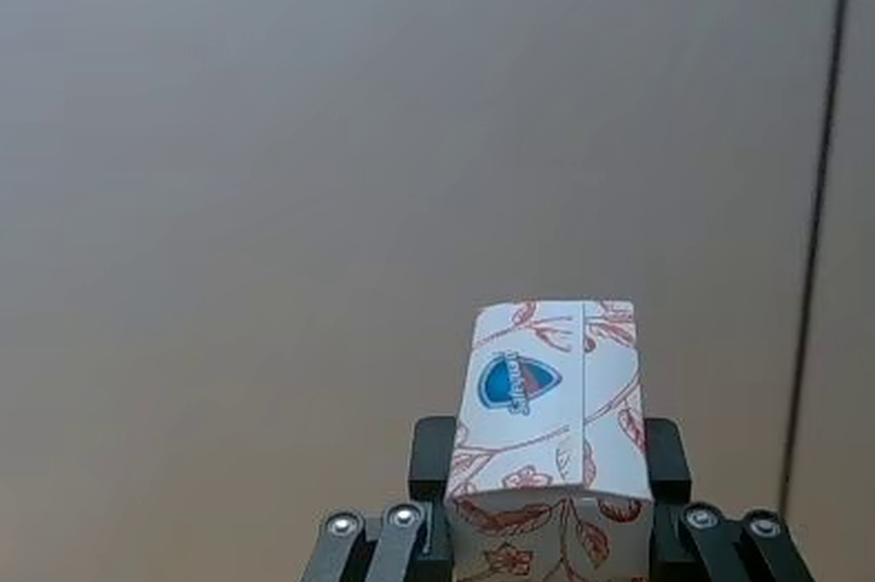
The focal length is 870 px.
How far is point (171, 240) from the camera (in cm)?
42.0
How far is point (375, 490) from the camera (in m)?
0.430
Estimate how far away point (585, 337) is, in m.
0.175
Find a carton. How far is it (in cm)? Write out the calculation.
Pixel: (546, 496)
Edge pixels: (451, 469), (644, 462)
Apparent span = sqrt((644 - 451)^2 + (469 - 462)^2) = 193 px
True span: about 3.4 cm
Distance = focal length * true span / apparent span = 870 * 3.4 / 193 = 15.3 cm
